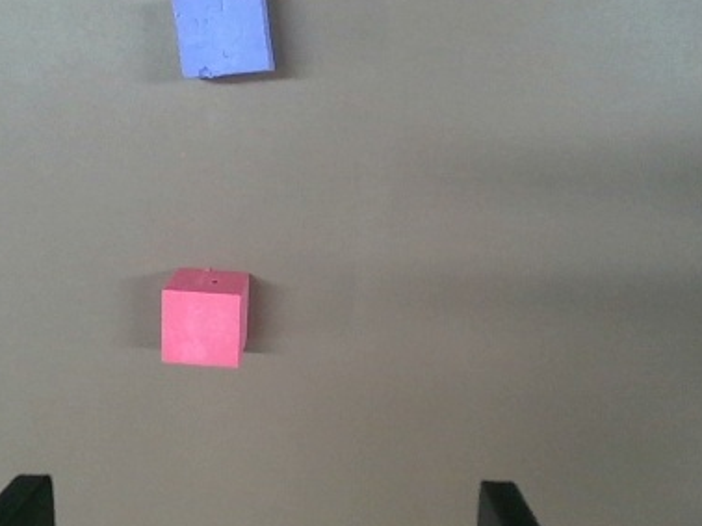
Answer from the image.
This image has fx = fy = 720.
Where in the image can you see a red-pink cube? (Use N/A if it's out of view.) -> (205, 318)
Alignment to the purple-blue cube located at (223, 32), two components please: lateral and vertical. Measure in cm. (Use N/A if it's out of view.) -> 5.1 centimetres left and 18.2 centimetres up, roughly.
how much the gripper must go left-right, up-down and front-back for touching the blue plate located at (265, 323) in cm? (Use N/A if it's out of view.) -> N/A
